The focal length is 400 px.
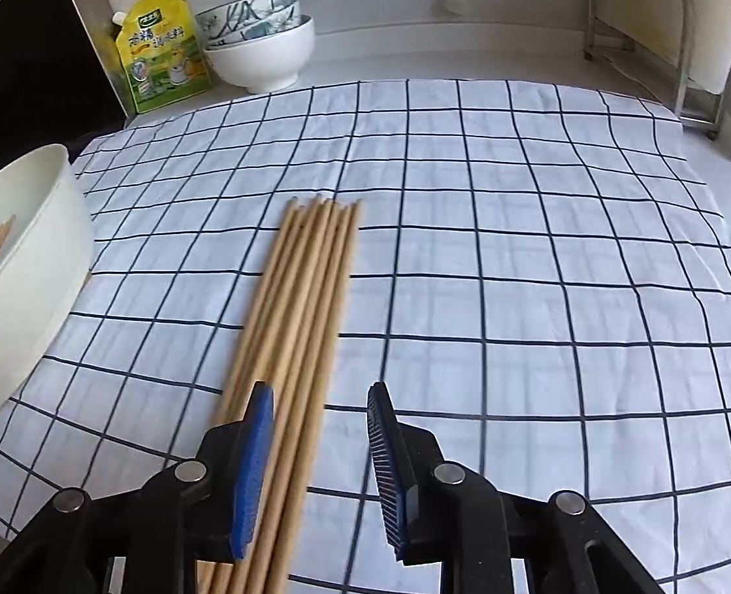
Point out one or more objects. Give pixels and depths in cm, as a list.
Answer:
- basin (16, 304): 17.2 cm
- checked cloth (513, 264): 21.7 cm

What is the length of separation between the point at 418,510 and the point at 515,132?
31.9 cm

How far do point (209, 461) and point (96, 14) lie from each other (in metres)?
0.613

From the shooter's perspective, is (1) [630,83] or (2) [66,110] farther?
(2) [66,110]

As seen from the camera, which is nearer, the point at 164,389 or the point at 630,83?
the point at 164,389

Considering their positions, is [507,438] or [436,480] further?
[507,438]

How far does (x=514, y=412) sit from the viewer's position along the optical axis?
0.165m

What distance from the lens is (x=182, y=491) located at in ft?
0.216

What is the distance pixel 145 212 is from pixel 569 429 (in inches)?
13.38

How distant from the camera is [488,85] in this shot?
1.055ft

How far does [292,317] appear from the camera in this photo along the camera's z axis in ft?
0.660

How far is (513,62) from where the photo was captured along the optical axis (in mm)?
426

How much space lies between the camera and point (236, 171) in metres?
0.315

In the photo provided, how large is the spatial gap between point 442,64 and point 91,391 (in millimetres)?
492

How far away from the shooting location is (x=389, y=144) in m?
0.310

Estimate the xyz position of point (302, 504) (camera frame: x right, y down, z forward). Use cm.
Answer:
(-2.4, 8.6, 14.8)

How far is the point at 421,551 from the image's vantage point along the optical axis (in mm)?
66

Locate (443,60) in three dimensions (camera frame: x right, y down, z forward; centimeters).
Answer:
(10.6, -29.8, 44.1)
